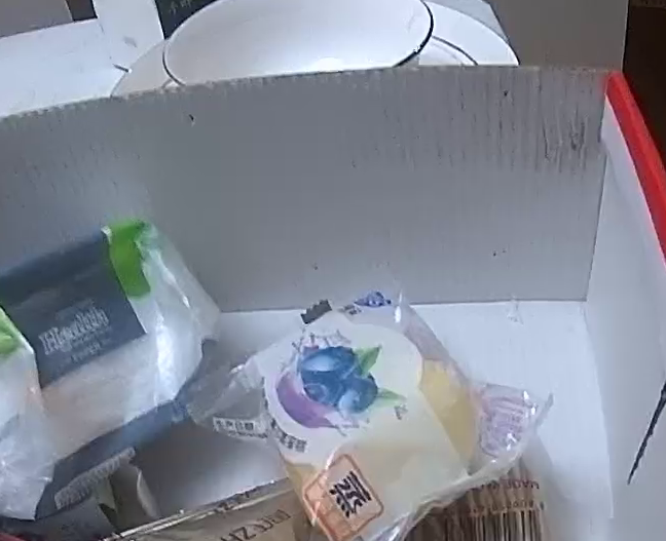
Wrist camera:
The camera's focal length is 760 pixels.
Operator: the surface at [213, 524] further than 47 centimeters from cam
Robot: No.
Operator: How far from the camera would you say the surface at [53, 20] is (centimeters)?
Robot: Roughly 125.7 centimeters.
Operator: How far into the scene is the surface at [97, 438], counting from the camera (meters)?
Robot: Roughly 0.219 meters.
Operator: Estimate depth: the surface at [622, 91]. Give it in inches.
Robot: Roughly 8.8 inches.
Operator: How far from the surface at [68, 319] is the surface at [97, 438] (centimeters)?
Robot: Roughly 3.8 centimeters.
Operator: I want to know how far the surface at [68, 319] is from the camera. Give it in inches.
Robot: Roughly 9.0 inches.
